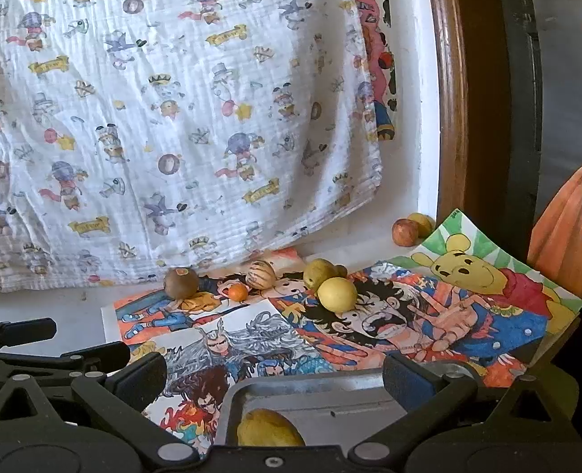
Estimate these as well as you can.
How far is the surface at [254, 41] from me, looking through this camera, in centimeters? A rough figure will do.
~51 cm

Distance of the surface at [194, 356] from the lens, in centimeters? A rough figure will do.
~43 cm

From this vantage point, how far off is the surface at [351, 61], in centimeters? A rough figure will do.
~61 cm

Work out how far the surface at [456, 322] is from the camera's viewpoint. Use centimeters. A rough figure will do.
~45 cm

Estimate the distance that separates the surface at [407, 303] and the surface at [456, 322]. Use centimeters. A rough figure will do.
~10 cm

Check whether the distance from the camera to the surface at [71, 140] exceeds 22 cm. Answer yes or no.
Yes

